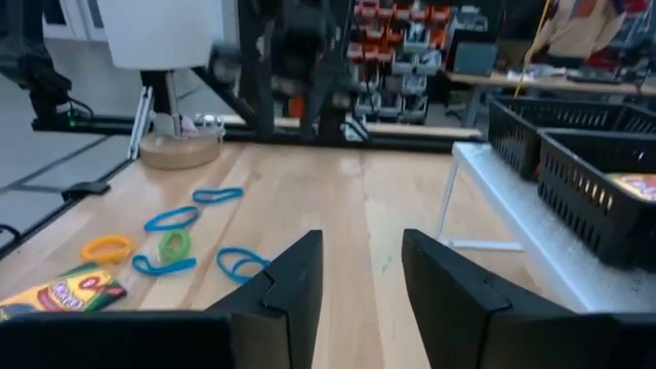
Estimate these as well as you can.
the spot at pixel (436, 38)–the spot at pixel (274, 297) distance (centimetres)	235
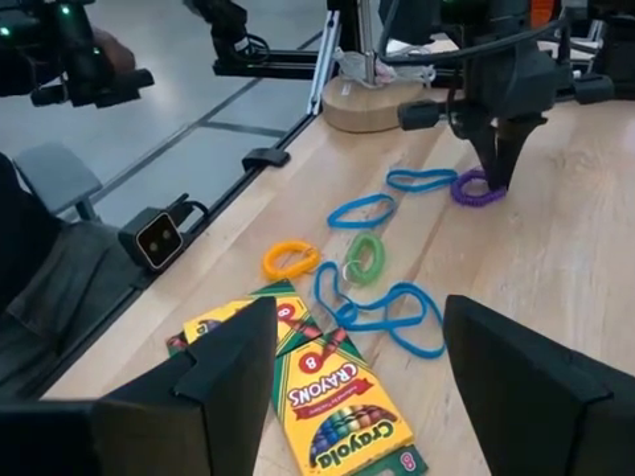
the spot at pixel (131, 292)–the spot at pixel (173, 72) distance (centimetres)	353
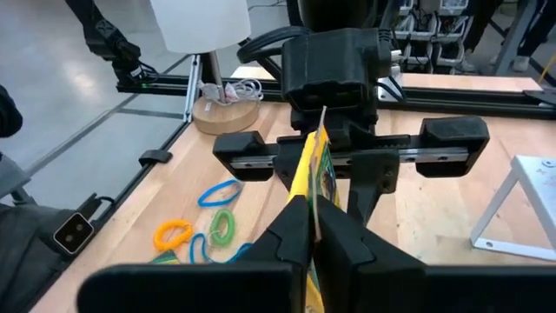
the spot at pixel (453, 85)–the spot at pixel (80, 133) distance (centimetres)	260
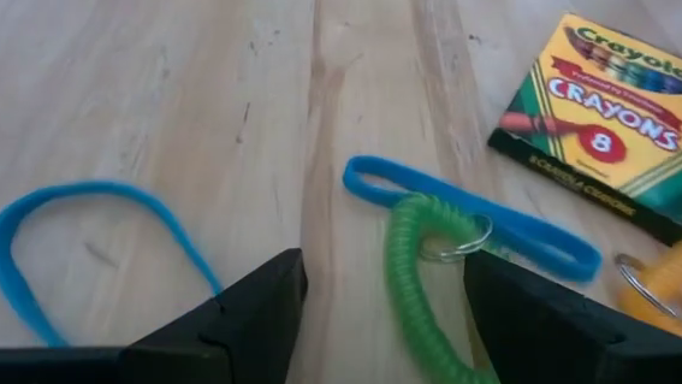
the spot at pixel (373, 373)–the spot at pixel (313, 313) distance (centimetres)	2
